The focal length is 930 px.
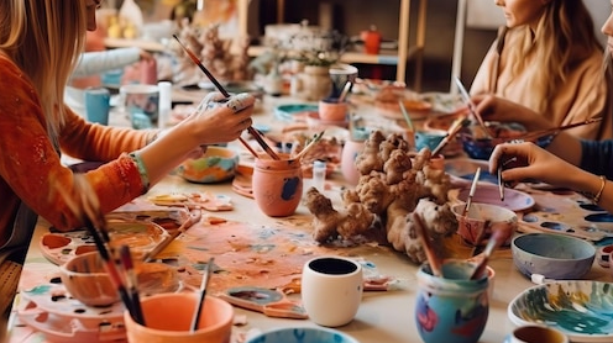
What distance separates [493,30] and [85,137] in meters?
3.01

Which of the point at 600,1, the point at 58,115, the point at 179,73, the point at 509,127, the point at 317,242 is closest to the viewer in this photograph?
the point at 317,242

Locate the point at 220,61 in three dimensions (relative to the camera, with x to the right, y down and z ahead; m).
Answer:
(-0.29, -0.38, 3.16)

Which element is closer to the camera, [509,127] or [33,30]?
[33,30]

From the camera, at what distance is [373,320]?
1403 millimetres

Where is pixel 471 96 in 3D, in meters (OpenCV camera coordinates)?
(0.50, -0.22, 2.79)

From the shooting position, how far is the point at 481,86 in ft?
11.1

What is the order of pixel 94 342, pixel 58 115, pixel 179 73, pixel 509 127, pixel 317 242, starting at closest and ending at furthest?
pixel 94 342 < pixel 317 242 < pixel 58 115 < pixel 509 127 < pixel 179 73

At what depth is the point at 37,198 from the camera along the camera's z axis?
1.67 m

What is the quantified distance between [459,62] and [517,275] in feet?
10.9

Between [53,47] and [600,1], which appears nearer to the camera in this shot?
[53,47]

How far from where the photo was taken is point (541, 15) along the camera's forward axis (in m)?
3.09

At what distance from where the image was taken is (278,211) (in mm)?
1852

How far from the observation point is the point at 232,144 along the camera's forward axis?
7.90ft

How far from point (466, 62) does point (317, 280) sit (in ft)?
12.0

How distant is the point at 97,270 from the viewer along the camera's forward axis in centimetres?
140

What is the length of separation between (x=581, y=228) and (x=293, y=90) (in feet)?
4.67

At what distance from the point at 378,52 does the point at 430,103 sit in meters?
1.59

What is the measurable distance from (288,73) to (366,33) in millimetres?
1338

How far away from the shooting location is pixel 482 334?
1.35 m

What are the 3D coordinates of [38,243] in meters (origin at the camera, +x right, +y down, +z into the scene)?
(-0.48, 0.13, 1.64)

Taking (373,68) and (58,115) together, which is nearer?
(58,115)

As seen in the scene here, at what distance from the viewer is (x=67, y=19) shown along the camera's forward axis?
183 centimetres
